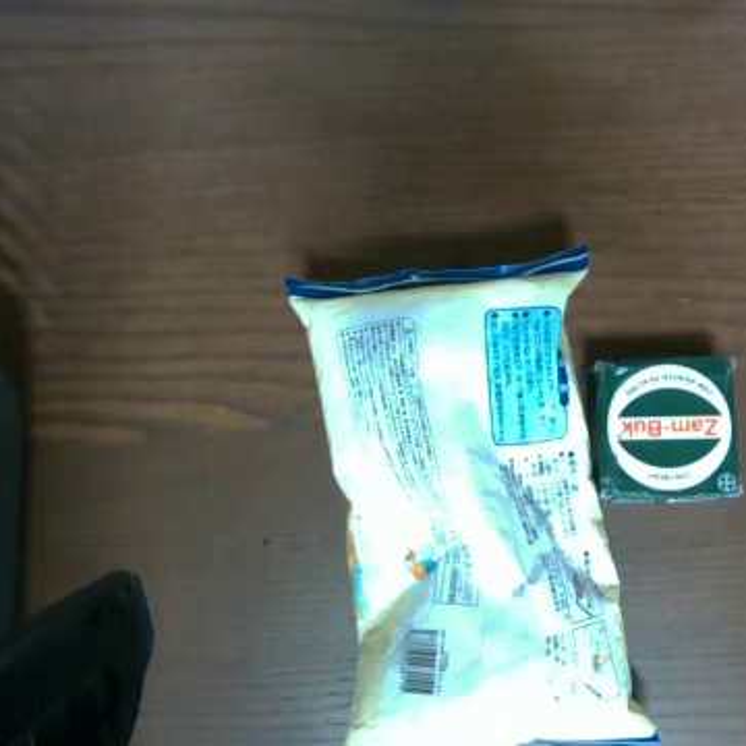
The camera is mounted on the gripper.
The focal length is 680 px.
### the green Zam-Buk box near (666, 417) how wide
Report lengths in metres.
0.063 metres

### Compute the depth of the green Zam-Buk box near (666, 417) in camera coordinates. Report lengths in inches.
Approximately 11.7 inches.

